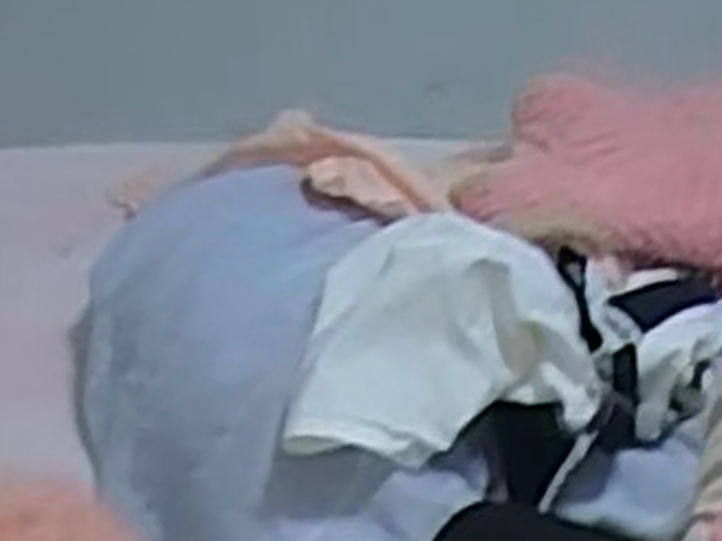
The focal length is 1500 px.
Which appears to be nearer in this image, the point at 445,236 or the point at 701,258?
the point at 445,236

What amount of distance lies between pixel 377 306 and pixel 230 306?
17.4 centimetres

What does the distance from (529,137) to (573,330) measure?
0.32 meters

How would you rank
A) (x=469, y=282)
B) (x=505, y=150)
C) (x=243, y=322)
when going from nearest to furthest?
(x=469, y=282) → (x=243, y=322) → (x=505, y=150)

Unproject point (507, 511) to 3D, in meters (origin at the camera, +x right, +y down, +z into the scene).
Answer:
(0.091, 0.149, 0.930)

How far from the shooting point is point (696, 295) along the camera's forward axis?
40.22 inches

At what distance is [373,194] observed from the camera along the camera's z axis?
1232 millimetres

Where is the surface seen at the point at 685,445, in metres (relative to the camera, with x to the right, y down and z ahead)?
(0.222, 0.120, 1.017)

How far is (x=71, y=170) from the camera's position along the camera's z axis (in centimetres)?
158.7

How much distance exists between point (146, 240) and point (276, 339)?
262 millimetres

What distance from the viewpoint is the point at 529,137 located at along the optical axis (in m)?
1.29

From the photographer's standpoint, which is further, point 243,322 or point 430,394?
point 243,322

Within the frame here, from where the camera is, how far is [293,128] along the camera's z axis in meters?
1.29

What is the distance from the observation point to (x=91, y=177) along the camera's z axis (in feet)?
5.07

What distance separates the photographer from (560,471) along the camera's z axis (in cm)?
96.5

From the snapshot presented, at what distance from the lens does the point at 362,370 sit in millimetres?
957

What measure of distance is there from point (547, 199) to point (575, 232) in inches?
1.36

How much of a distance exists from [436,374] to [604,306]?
169mm

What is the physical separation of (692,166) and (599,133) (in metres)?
0.09

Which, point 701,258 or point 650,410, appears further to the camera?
point 701,258

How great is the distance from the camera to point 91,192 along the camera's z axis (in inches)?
61.78

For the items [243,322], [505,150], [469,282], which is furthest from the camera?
[505,150]

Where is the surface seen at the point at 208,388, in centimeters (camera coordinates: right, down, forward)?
(-10.9, 8.4, 108.8)
